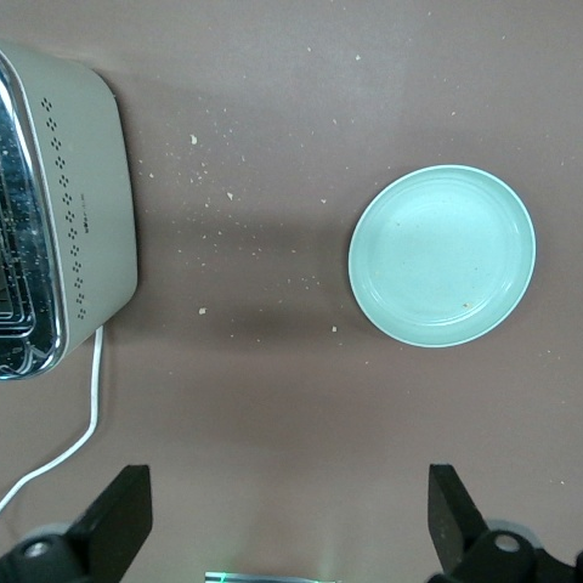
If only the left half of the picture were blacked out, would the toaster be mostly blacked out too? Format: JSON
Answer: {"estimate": "yes"}
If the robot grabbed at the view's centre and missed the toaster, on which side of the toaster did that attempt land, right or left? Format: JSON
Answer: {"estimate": "right"}
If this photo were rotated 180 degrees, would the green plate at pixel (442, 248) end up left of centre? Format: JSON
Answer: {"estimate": "yes"}
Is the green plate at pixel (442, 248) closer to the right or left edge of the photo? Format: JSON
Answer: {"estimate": "right"}
